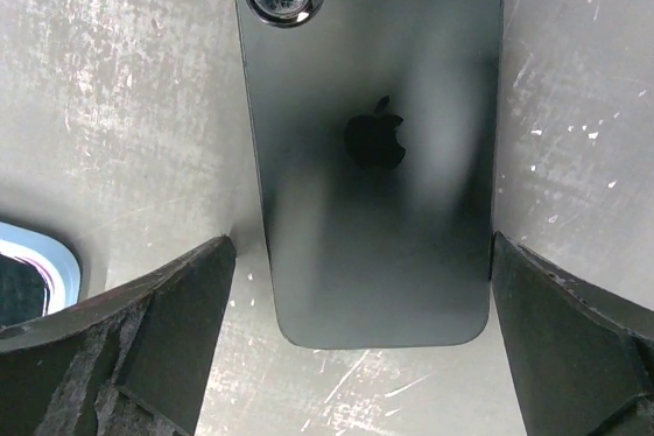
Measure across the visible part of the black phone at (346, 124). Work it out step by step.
True span ≈ 7.1 cm
Edge pixels: (252, 124), (496, 124)
Span in the image = 496 − 252 = 244 px
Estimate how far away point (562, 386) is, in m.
0.094
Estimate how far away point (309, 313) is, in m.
0.153
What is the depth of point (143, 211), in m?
0.148
